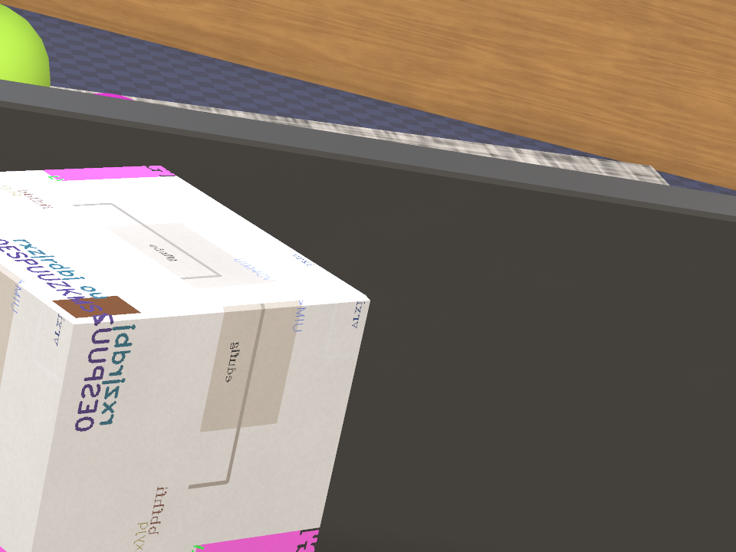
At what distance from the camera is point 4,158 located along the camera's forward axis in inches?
26.52

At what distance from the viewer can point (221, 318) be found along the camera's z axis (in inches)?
20.40

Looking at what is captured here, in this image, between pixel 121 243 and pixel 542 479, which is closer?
pixel 121 243

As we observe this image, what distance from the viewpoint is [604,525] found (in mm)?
809

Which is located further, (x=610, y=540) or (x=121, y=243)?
(x=610, y=540)

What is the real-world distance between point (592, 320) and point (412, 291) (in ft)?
0.155

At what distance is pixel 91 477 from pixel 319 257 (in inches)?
7.87

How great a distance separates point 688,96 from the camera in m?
3.735

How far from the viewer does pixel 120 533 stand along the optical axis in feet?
1.716

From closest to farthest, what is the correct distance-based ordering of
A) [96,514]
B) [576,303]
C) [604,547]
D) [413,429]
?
[96,514], [576,303], [413,429], [604,547]

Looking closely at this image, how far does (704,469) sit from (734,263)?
0.096m

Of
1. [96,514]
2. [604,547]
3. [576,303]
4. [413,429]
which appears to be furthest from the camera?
[604,547]

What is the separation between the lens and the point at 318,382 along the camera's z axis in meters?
0.540

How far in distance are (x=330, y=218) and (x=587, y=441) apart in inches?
4.75

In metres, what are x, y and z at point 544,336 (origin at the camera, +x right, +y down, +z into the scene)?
(0.045, 0.015, 0.733)

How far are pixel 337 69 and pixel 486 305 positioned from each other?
3.101 meters

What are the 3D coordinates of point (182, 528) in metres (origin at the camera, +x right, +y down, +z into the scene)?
(-0.034, 0.047, 0.532)

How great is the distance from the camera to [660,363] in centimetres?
74.3

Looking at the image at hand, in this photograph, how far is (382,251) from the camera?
704 millimetres

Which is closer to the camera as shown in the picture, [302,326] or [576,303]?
[302,326]

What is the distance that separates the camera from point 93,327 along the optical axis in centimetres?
50.0

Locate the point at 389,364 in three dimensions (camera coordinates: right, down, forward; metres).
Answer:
(0.005, 0.023, 0.744)

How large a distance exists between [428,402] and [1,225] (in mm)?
243
